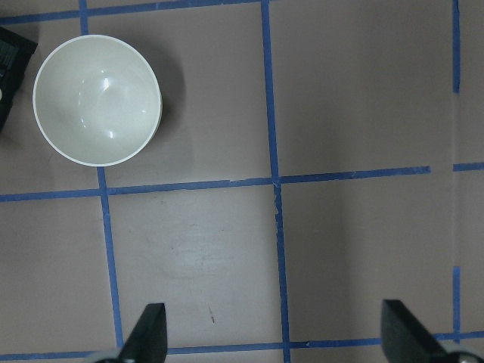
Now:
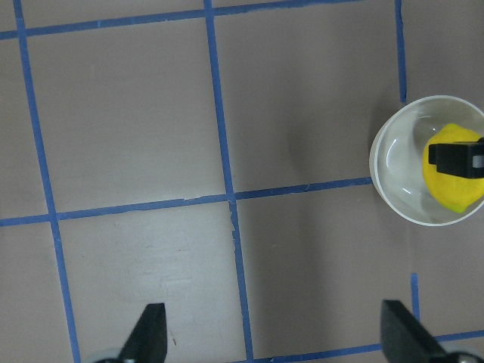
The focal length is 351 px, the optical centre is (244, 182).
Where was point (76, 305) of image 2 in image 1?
[120, 278]
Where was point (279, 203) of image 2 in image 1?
[323, 188]
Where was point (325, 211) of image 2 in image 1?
[369, 199]
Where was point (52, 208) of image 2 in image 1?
[103, 183]
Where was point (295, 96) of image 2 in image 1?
[345, 83]
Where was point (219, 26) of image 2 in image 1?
[274, 10]
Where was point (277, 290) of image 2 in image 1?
[317, 275]
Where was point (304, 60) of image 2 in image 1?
[356, 47]
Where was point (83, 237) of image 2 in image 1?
[131, 212]
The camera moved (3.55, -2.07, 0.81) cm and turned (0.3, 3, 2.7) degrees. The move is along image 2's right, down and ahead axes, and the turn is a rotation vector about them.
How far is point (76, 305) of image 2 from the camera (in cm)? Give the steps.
In image 1: (120, 278)
Lens distortion: small
With the camera's turn undone = (120, 278) rotated by (-0.3, -3, -2.7) degrees = (104, 288)
Shift in x = 104 - 76 = 28 px
Pixels from centre = 104 - 244 = -140 px
Depth = (focal length * move right - pixels from centre * move ahead) / shift = (351 * 3.55 - (-140) * 0.81) / 28 = (1246.05 - (-113.4)) / 28 = 1359.45 / 28 = 48.6 cm
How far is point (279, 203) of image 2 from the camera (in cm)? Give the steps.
In image 1: (323, 188)
Lens distortion: small
With the camera's turn undone = (323, 188) rotated by (-0.3, -3, -2.7) degrees = (304, 187)
Shift in x = 304 - 279 = 25 px
Pixels from centre = 304 - 244 = 60 px
Depth = (focal length * move right - pixels from centre * move ahead) / shift = (351 * 3.55 - 60 * 0.81) / 25 = (1246.05 - 48.6) / 25 = 1197.45 / 25 = 47.9 cm
